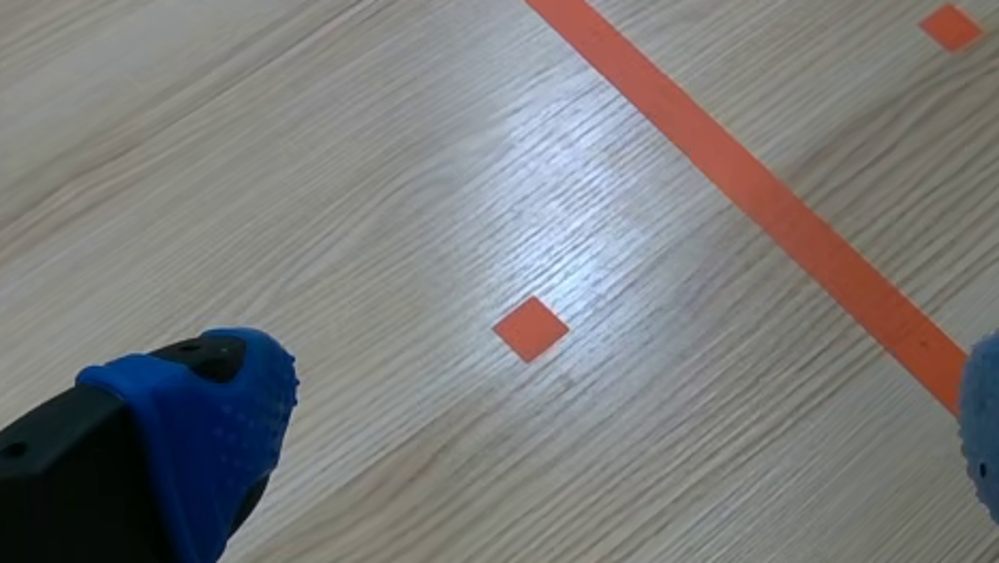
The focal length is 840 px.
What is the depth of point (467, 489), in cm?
28.5
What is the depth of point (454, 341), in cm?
30.7
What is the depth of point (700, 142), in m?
0.33
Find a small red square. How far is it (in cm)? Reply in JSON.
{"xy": [533, 326], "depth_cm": 30.6}
